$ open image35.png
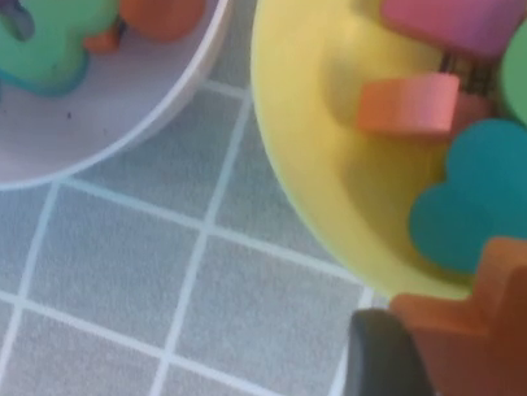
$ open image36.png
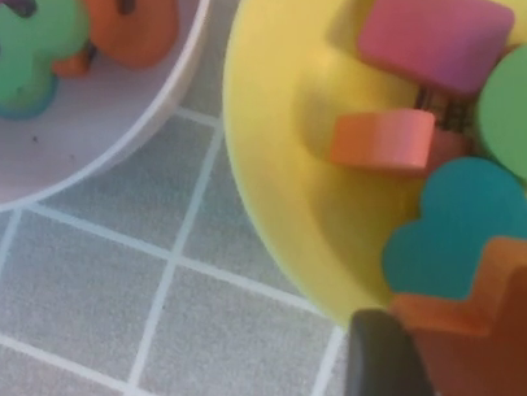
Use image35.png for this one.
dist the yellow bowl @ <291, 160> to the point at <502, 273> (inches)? About 2.8 inches.
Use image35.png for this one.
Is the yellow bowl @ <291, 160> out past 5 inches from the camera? Yes.
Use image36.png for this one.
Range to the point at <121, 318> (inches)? About 8.5 inches.
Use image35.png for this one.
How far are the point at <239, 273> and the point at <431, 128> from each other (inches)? About 2.7 inches.
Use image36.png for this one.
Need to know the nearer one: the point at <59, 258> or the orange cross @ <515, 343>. The orange cross @ <515, 343>.
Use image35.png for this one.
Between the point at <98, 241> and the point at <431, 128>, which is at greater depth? The point at <98, 241>.
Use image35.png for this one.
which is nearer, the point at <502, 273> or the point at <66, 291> The point at <502, 273>.
